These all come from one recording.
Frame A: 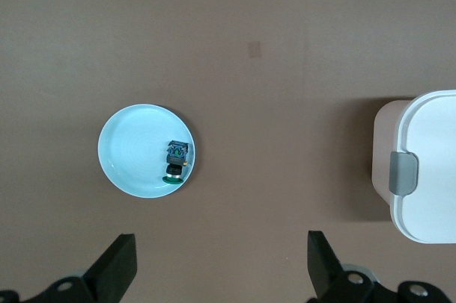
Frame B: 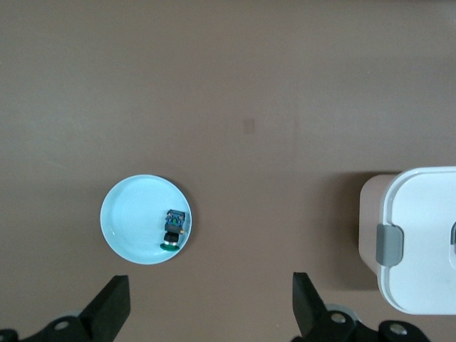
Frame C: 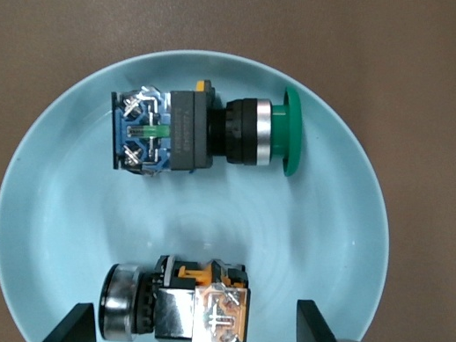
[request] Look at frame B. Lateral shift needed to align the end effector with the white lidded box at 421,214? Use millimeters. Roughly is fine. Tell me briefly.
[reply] About 299 mm to the right, I think.
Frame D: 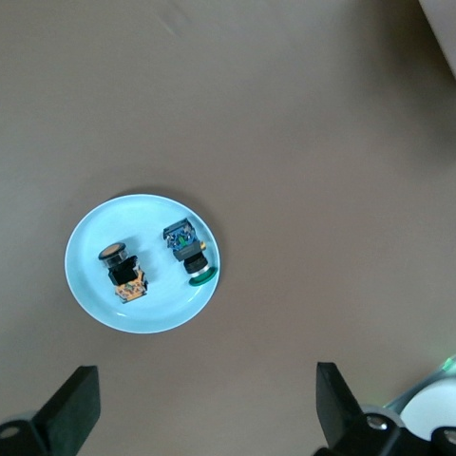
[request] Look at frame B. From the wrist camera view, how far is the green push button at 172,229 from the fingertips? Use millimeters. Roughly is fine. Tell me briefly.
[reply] 397 mm.
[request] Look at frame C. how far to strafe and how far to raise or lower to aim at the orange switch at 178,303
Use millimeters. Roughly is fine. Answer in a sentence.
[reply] I'd say 8 mm to the left and 8 mm up.
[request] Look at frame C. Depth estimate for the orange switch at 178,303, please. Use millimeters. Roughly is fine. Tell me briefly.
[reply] Estimated at 151 mm.
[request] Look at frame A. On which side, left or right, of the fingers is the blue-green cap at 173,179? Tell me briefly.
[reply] The blue-green cap at 173,179? left.
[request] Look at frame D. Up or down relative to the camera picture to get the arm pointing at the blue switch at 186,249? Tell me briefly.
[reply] Looks like up.
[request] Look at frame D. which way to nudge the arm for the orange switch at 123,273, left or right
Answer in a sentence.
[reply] It's left for the orange switch at 123,273.
